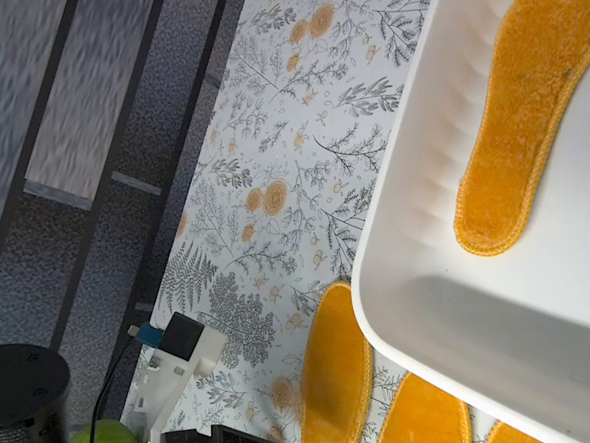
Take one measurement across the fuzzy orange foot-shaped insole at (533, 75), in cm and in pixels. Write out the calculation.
Physical size ≈ 6.5 cm
Edge pixels: (492, 58), (571, 92)
Size in pixels = √((571 - 492)² + (92 - 58)²) = 86 px
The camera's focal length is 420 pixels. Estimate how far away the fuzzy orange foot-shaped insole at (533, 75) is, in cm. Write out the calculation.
Distance = focal length · physical size / size in pixels = 420 · 6.5 / 86 = 31.7 cm
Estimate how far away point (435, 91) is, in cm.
30.7
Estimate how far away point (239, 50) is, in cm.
60.7
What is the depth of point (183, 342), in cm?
31.3
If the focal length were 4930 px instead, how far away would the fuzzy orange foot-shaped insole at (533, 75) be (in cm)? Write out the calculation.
Distance = focal length · physical size / size in pixels = 4930 · 6.5 / 86 = 372.6 cm
